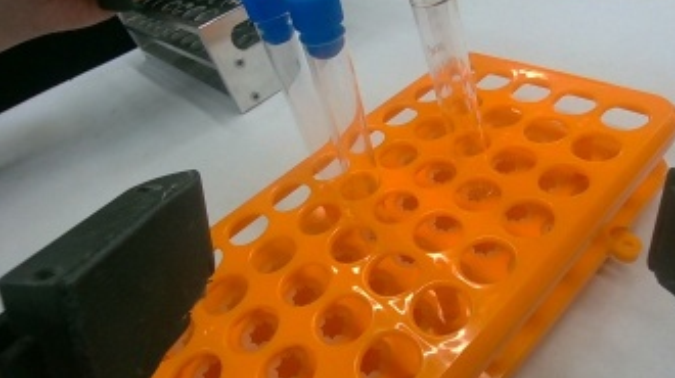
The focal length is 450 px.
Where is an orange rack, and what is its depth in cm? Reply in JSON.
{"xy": [403, 272], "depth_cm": 15.5}
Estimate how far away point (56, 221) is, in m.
0.312
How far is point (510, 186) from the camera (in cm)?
16.8
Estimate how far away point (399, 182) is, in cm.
18.3
